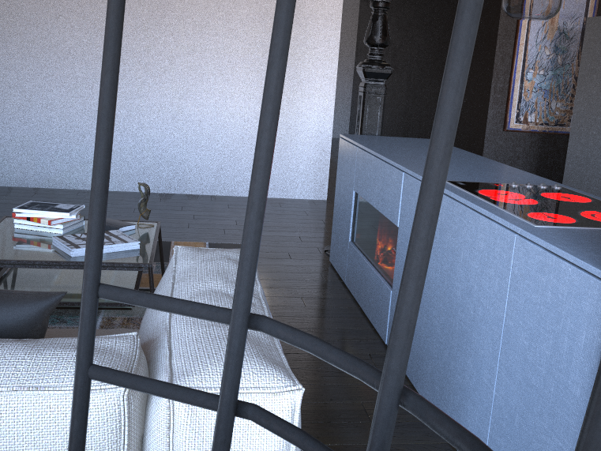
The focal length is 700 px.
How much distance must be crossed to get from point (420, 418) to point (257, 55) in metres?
6.13

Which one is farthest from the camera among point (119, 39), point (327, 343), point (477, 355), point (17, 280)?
point (17, 280)

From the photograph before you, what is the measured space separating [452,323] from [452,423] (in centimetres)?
218

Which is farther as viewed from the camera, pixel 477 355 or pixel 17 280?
pixel 17 280

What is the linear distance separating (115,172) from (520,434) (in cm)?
502

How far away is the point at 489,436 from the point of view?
84.3 inches

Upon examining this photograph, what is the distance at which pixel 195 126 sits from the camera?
6316 millimetres

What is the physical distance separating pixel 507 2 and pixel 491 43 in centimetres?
456

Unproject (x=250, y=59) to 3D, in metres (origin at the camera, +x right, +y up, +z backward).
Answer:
(-0.45, 1.49, -6.25)

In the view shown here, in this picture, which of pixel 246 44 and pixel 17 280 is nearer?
pixel 17 280

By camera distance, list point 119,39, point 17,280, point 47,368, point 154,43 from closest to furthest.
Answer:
1. point 119,39
2. point 47,368
3. point 17,280
4. point 154,43

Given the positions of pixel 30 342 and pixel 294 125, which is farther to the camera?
pixel 294 125

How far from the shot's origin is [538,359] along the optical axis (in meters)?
1.86

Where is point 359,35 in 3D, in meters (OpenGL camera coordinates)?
(1.02, 3.26, -11.94)

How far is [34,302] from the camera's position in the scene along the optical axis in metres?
1.59

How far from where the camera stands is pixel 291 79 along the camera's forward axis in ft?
20.8

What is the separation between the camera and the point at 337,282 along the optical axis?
4.16 metres

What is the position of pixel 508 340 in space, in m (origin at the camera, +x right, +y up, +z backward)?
(0.60, -0.33, -2.03)

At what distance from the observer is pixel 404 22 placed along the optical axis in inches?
371

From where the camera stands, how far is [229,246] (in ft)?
15.6

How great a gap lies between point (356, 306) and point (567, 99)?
4.09 m

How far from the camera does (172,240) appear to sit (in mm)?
4815

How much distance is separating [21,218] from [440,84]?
5.80 metres
